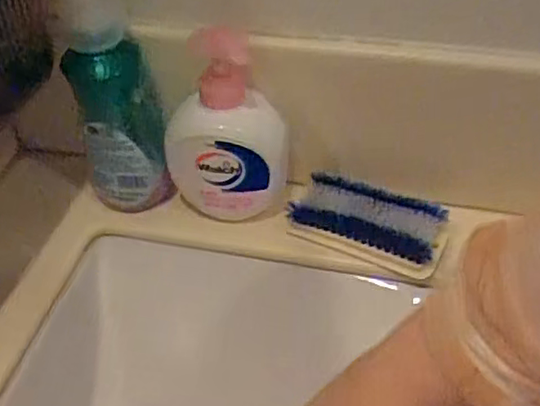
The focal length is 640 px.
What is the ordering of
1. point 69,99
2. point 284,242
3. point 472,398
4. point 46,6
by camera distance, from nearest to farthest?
point 472,398 → point 46,6 → point 69,99 → point 284,242

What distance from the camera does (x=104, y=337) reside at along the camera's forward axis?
62.3 cm

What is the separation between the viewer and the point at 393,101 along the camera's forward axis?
53.4 centimetres

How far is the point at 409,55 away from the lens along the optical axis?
49.5cm

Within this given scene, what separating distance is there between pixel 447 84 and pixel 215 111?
0.613ft

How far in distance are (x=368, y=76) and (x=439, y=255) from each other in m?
0.158

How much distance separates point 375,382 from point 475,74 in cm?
26.2

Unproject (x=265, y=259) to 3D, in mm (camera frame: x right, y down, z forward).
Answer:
(-4, 52, 580)

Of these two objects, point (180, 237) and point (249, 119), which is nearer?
point (249, 119)

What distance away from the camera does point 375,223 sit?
543mm

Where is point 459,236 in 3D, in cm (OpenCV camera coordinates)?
(16.0, 2.9, 53.9)

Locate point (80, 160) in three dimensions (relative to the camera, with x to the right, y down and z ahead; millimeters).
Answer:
(-166, -38, 557)

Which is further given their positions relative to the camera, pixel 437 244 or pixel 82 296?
pixel 82 296

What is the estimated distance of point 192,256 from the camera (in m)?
0.589

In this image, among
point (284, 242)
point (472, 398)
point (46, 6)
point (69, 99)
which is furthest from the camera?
point (284, 242)

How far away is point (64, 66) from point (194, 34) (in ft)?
0.379

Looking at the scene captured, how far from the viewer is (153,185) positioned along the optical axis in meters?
0.581

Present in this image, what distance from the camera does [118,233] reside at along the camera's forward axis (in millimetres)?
601

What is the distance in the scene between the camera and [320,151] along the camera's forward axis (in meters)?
0.590

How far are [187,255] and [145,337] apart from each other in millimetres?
99

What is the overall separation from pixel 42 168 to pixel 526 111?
41.4 cm

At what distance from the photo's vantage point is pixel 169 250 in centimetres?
59.2
